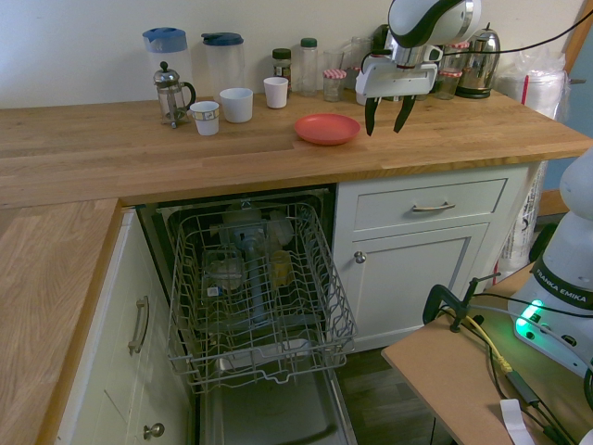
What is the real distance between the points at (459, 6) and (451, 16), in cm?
2.3
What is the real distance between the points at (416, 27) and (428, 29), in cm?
2.0
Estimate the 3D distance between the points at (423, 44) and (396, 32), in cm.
5.5
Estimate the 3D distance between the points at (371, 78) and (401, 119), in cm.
16.3
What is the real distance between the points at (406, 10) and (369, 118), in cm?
27.1
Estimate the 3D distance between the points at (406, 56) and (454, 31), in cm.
11.9
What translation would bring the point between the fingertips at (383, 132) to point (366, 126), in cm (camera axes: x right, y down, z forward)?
-4.7, -0.8, -2.4
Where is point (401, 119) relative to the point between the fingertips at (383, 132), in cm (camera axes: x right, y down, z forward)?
4.3, -2.9, -1.3
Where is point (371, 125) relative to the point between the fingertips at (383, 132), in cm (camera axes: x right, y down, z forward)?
-3.9, -0.5, -4.2
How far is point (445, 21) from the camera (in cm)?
61.4
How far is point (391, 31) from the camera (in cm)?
64.0
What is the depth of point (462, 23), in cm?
63.8
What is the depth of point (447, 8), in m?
0.569
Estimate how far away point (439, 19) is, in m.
0.595
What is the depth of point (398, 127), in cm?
90.1
